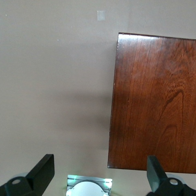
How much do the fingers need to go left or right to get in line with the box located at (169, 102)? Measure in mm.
150 mm right.

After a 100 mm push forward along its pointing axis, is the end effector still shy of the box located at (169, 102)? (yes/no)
Yes.

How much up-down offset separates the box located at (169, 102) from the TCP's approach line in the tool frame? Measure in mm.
37 mm up.

